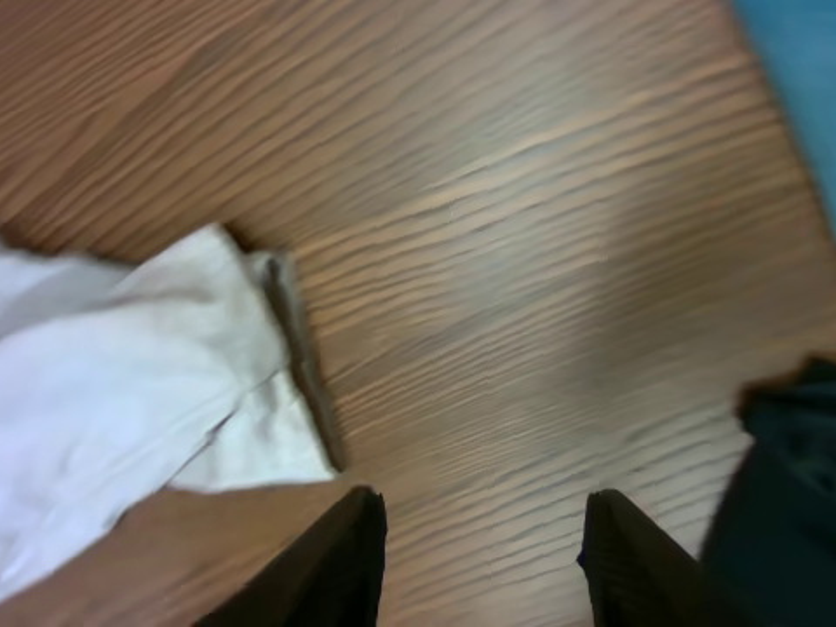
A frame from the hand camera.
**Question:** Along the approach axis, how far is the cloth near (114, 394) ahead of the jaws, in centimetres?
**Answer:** 19.8 centimetres

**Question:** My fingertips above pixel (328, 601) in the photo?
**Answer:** yes

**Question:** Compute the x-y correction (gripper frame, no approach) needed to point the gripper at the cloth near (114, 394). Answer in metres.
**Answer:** 0.211 metres left, then 0.105 metres down

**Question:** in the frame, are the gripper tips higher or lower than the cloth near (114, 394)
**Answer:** lower

